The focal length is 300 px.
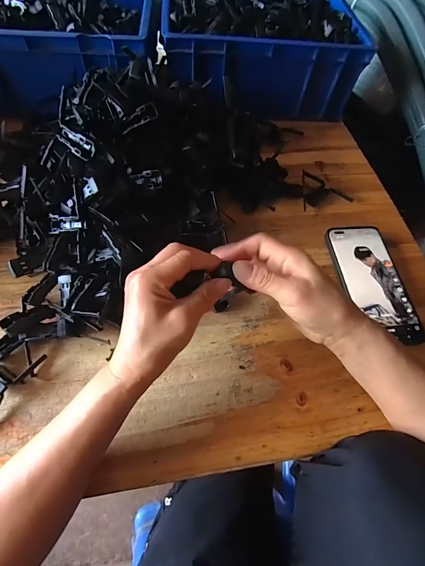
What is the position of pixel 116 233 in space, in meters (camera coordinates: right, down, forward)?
(-0.103, -0.053, 0.322)

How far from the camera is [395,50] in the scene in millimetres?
589

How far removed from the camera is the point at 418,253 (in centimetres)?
41.7

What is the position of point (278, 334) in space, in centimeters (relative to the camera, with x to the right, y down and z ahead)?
(7.6, 5.8, 34.8)

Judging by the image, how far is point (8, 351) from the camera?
311 mm

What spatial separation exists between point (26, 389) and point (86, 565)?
2.615 ft

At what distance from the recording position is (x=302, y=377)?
32.7 cm

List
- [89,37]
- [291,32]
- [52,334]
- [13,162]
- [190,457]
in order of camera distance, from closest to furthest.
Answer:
[190,457]
[52,334]
[13,162]
[89,37]
[291,32]

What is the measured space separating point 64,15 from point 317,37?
415 millimetres

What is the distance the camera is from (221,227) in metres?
0.383

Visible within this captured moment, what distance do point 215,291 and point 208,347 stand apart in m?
0.106

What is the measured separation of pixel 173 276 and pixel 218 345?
5.26 inches

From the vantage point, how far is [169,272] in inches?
9.12

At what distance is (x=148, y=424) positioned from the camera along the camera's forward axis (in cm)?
29.5

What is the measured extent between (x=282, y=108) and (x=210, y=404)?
1.730ft

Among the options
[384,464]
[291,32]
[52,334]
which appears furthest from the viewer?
[291,32]

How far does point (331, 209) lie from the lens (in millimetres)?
456

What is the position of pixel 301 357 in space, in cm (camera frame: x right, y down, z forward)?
(9.9, 8.3, 33.8)

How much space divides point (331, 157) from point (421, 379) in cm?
39.7

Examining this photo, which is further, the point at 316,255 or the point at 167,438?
the point at 316,255

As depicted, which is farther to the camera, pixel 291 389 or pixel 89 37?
pixel 89 37

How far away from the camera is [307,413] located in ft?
1.014

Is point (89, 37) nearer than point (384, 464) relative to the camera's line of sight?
No
